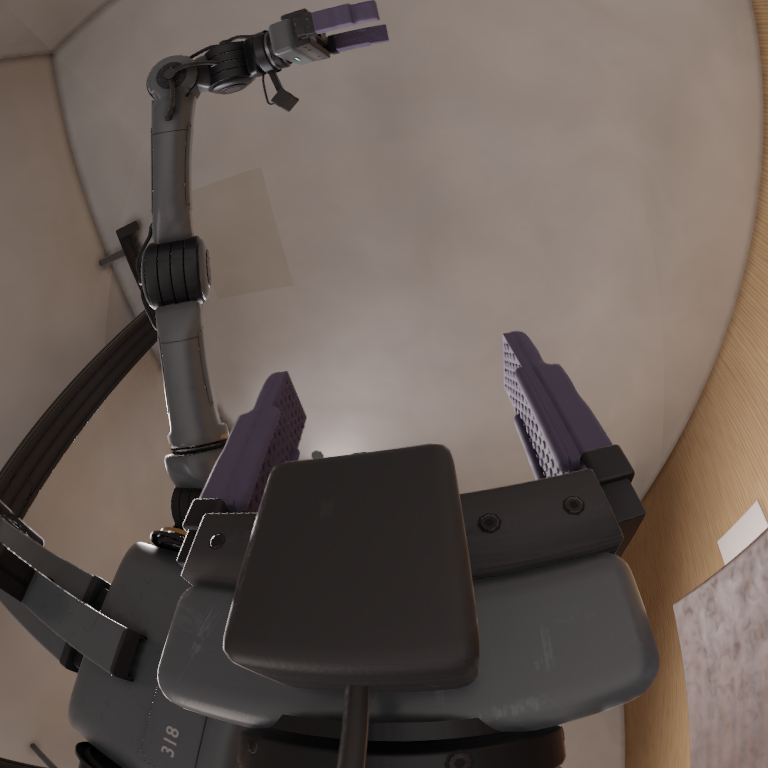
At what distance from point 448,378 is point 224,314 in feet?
3.049

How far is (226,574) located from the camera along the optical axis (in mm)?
64

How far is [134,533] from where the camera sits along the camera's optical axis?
122.6 centimetres

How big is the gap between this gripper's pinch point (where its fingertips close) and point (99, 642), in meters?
0.421

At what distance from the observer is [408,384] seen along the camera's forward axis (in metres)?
1.435

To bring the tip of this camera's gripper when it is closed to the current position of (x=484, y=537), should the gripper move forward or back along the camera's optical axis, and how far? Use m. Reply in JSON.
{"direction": "back", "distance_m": 0.097}

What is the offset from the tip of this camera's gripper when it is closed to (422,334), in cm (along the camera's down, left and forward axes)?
(-17.6, -13.3, 111.9)

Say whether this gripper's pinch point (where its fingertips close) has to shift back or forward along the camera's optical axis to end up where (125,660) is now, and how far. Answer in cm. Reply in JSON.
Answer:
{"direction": "forward", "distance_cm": 6.1}

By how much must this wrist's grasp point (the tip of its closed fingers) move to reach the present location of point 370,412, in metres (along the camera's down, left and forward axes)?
(0.128, 0.065, 1.402)

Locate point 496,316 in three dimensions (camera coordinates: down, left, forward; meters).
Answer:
(-0.236, -0.394, 1.193)

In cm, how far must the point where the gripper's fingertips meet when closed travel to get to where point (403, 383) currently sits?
127.8

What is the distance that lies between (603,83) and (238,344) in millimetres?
1621

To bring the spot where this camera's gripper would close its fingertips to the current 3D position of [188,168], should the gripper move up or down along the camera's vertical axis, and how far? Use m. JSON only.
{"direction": "up", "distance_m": 0.282}

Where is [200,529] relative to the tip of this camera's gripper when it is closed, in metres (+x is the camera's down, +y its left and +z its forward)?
(0.039, 0.052, -0.083)

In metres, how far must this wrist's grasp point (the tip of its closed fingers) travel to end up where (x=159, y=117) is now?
0.472

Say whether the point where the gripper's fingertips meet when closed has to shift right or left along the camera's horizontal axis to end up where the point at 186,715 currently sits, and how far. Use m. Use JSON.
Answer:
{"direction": "left", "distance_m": 0.194}

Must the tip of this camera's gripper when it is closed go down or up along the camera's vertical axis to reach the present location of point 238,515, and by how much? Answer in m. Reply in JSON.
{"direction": "down", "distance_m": 0.035}

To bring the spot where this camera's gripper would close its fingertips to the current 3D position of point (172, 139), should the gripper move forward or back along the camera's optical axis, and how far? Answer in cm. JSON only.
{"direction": "forward", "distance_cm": 16.6}

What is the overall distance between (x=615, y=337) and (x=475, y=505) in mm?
1421

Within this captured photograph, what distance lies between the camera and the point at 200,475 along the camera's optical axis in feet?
1.338
